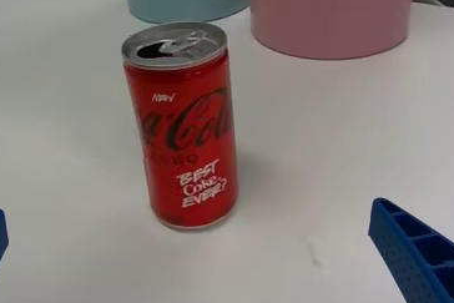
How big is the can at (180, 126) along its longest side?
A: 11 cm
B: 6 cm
A: 11 cm
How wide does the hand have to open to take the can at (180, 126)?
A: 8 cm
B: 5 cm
B: 5 cm
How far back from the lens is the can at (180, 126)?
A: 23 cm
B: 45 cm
A: 23 cm
